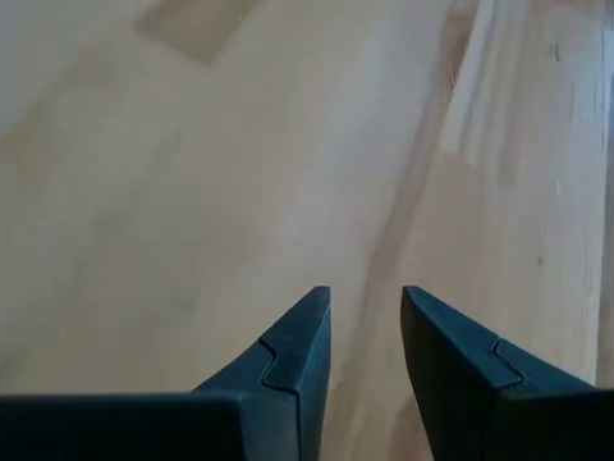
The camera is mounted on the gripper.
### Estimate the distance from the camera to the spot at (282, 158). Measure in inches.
6.1 inches.

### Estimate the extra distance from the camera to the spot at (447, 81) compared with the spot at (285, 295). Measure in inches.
Something like 2.3 inches.

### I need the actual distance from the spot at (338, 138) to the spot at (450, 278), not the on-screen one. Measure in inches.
roughly 2.7 inches

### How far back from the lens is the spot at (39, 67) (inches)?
I'd say 5.7 inches.

